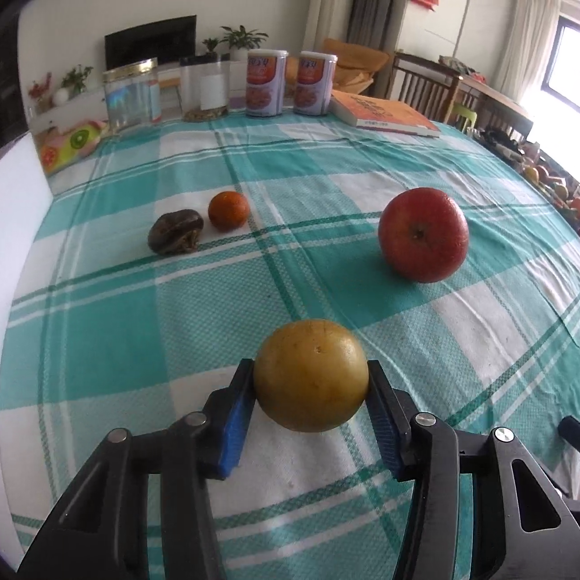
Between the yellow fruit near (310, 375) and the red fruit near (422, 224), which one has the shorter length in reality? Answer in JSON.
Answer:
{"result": "yellow fruit"}
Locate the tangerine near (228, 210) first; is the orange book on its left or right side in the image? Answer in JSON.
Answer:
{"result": "right"}
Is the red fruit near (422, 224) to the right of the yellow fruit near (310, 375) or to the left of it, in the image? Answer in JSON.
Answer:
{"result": "right"}
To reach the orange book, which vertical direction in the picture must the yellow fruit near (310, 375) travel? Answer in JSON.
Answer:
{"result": "up"}
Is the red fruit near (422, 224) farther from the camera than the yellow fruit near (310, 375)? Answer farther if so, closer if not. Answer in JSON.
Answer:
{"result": "farther"}
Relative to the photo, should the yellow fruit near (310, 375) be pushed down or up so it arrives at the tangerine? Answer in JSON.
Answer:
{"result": "up"}
